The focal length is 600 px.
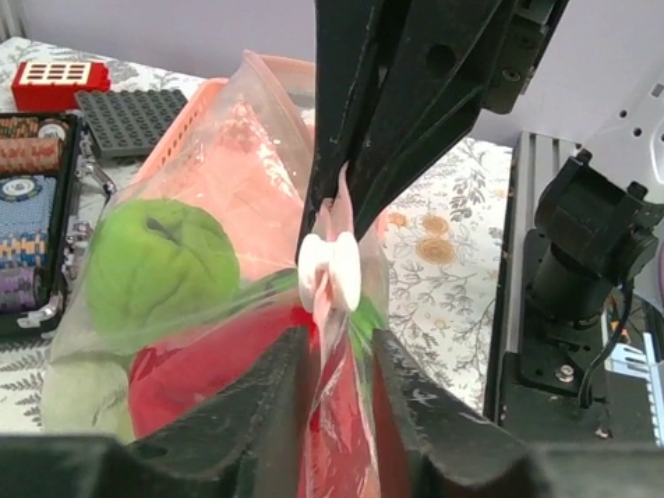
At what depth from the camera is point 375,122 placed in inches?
6.31

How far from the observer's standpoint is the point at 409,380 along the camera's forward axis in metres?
0.11

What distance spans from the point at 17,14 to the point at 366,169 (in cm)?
88.9

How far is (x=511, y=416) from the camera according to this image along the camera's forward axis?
17.91 inches

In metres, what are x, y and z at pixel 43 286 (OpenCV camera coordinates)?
(-0.222, 0.029, 0.465)

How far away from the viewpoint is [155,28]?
833 millimetres

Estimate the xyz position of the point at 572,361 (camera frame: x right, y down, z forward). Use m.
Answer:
(0.198, 0.093, 0.485)

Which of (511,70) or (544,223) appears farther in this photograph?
(544,223)

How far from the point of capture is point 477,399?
467 millimetres

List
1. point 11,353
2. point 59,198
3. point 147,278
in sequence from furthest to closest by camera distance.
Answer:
point 59,198 → point 11,353 → point 147,278

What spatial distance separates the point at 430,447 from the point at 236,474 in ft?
0.09

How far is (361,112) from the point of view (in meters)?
0.16

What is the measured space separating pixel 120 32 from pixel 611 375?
2.487 ft

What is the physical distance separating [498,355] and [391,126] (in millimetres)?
385

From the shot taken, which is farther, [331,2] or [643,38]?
[643,38]

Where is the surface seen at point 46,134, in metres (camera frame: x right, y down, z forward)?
(-0.298, -0.119, 0.637)

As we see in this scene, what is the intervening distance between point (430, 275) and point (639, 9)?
39.3 cm

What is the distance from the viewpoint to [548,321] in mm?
516

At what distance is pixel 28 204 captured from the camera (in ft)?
1.81

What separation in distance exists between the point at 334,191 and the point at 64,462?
0.14m

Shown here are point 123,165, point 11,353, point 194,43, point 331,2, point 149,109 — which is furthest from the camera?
point 194,43

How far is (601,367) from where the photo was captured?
49.0cm

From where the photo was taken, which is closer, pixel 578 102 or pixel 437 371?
pixel 437 371
